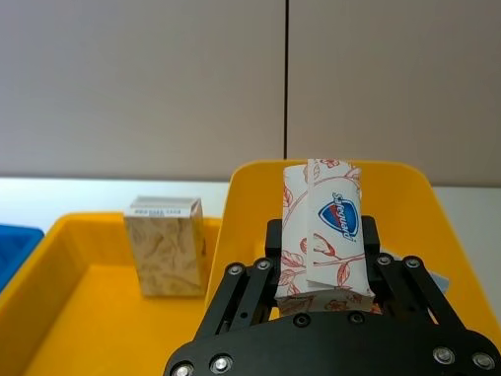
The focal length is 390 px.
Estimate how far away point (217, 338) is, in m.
0.116
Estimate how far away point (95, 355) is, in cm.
34.8
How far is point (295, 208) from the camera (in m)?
0.166
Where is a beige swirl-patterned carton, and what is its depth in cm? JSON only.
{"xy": [165, 226], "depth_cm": 35.4}
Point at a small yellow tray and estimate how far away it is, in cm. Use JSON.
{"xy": [82, 346], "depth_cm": 35.4}
